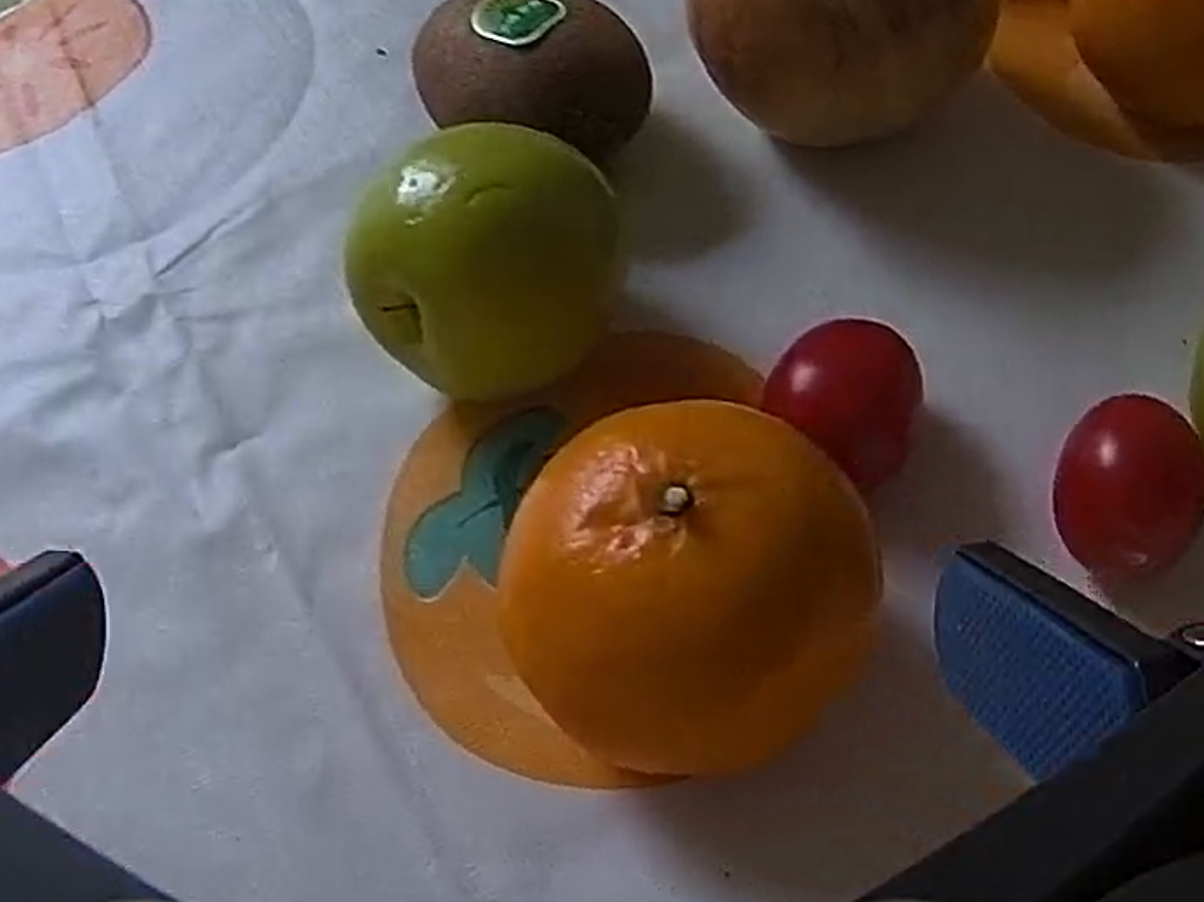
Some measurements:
How much distance lies between the green apple at (478, 265) and the orange at (692, 563), point to point?
1) 2 inches
2) 3 inches
2
Which object, the small red fruit at (846, 383) or the orange at (692, 563), has more distance to the camera?
1) the orange
2) the small red fruit
2
Width of the orange at (692, 563) please.
1) 10 inches
2) 2 inches
3) 5 inches
2
